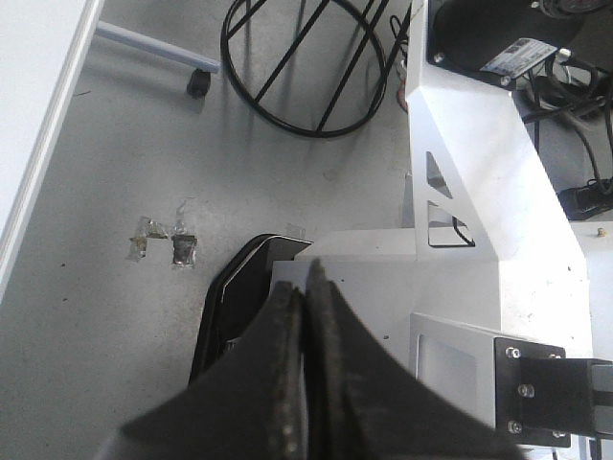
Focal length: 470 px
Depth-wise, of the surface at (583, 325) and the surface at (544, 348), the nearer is the surface at (544, 348).
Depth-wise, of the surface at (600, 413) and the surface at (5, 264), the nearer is the surface at (600, 413).
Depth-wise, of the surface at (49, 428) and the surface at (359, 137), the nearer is the surface at (49, 428).
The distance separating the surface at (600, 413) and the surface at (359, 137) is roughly 42 inches.
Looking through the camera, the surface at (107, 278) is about 37 inches away.
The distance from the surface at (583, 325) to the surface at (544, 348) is 8 inches.
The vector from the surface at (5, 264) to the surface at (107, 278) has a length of 26 inches.
